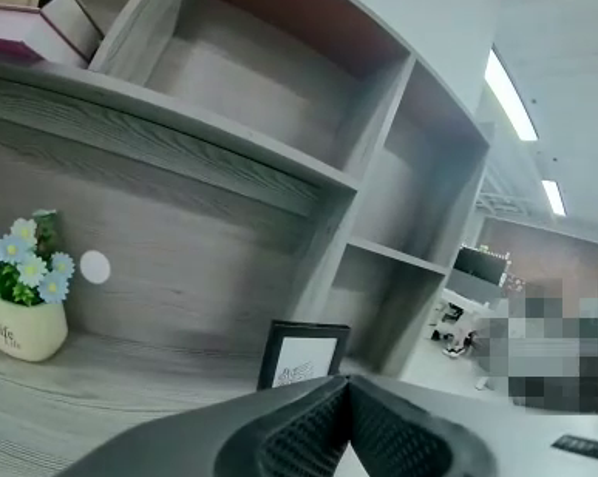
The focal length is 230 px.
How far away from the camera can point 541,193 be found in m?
2.635

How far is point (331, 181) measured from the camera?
283 mm

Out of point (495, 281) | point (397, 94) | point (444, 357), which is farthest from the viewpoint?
point (444, 357)

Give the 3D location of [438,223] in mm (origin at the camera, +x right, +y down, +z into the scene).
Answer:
(295, -37, 440)

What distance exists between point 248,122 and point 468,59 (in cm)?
62.4

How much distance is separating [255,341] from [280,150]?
350 millimetres

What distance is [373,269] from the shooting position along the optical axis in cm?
49.0

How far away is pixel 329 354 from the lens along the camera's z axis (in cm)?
30.5

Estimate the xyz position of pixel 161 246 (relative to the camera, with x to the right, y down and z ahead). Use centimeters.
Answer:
(-21.1, 1.0, 34.6)

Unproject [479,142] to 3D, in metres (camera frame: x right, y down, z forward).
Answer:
(0.353, -0.205, 0.364)

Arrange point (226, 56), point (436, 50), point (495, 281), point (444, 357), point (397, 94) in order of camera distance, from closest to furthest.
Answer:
point (397, 94), point (226, 56), point (436, 50), point (495, 281), point (444, 357)

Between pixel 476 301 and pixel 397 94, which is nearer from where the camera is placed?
pixel 397 94

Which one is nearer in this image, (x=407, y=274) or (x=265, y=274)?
(x=265, y=274)

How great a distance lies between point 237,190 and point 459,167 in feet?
1.462

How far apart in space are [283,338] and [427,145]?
1.622 feet

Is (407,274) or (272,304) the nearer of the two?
(272,304)

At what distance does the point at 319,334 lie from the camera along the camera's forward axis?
29.3cm

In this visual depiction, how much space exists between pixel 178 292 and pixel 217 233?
115mm

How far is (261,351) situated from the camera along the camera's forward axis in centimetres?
43.5

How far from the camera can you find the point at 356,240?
0.296 meters

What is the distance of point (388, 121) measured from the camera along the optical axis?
272 millimetres

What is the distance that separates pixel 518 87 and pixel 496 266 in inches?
73.07

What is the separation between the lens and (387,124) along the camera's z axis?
272 mm
